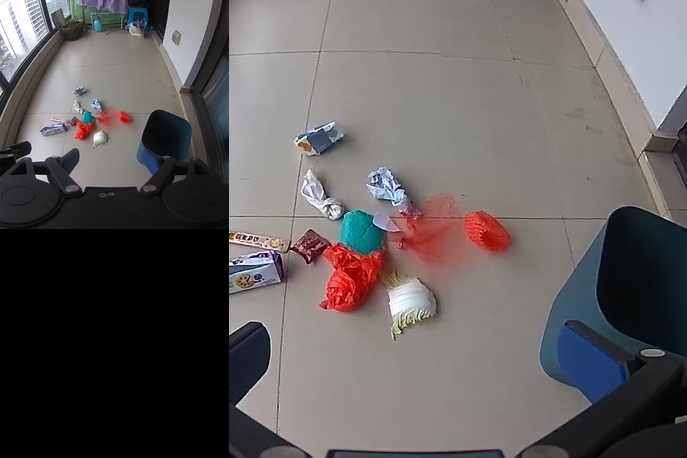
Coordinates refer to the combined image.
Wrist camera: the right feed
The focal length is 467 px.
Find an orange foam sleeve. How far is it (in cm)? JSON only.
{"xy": [487, 230], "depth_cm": 88.0}
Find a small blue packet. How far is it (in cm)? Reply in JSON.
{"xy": [318, 137], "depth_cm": 98.9}
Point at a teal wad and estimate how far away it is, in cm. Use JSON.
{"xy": [361, 232], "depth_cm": 86.8}
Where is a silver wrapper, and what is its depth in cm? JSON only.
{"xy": [318, 193], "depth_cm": 93.2}
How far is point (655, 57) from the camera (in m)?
1.048
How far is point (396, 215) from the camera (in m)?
0.944
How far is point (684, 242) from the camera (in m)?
0.660
